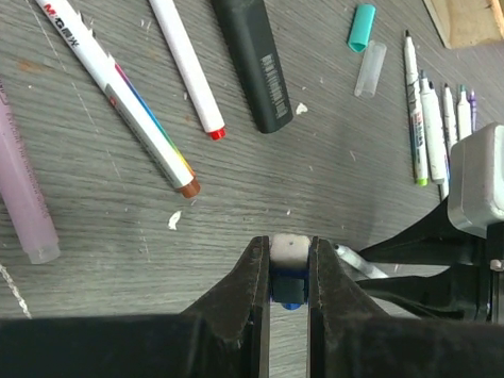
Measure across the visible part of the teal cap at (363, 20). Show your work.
True size ≈ 3.3 cm
Endpoints: (356, 51), (367, 3)
Size in the image = √((367 - 356)² + (51 - 3)²) = 49 px
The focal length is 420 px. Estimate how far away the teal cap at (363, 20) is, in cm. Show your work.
Distance = focal length × true size / size in the image = 420 × 3.3 / 49 = 28.3 cm
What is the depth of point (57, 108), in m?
0.151
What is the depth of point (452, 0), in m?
0.348
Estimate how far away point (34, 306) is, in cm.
15.1
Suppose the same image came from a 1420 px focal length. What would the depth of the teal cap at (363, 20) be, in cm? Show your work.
Distance = focal length × true size / size in the image = 1420 × 3.3 / 49 = 95.6 cm
